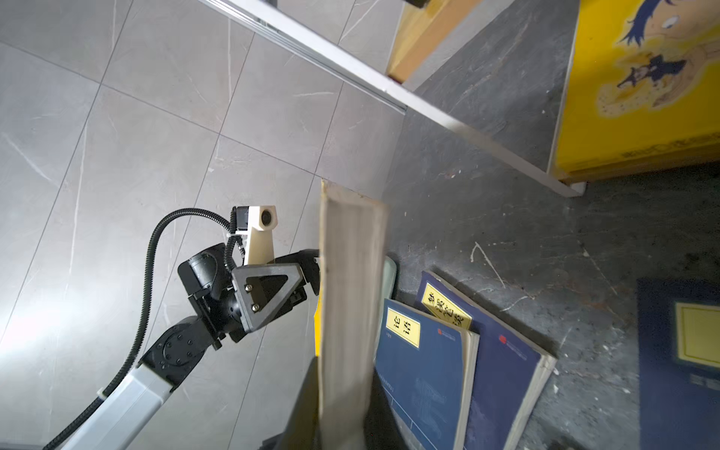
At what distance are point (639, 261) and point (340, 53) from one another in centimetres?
24.8

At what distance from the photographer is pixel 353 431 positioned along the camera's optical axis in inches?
2.48

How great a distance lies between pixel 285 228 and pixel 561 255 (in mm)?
572

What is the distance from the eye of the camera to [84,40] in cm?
55.3

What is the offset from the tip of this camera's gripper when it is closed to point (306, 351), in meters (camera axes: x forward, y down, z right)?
(0.602, 0.276, -0.100)

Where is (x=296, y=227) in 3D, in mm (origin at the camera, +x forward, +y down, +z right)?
(686, 4, -129)

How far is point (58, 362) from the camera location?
1.790 feet

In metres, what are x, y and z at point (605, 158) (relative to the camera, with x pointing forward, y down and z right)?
(0.176, -0.044, 0.183)

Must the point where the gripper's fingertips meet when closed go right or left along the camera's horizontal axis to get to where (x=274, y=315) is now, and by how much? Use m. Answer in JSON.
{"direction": "left", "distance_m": 0.075}

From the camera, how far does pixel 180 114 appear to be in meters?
0.604

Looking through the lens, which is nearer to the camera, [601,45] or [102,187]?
[601,45]

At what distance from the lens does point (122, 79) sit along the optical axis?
57.1 centimetres

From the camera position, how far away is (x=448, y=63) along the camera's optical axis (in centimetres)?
54.1

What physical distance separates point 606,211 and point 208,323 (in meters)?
0.445

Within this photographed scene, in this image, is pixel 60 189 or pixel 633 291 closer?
pixel 633 291

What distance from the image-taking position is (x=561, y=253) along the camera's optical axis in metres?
0.228

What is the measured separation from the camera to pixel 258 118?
25.79 inches

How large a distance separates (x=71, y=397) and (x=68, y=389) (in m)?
0.018

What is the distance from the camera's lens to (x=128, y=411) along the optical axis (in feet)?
0.988

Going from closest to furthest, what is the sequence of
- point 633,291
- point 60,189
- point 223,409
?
point 633,291 < point 60,189 < point 223,409

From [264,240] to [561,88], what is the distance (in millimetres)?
389

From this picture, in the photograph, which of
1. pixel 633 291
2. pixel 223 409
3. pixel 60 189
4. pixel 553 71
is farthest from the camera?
pixel 223 409

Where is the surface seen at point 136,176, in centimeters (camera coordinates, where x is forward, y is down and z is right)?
(58.2, -10.6, -47.6)

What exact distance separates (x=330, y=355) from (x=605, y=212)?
266mm

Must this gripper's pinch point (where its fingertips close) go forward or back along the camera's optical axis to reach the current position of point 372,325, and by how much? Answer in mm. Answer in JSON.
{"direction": "back", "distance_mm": 30}

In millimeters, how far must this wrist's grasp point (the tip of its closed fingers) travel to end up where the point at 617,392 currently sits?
210

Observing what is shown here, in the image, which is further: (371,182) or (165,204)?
(371,182)
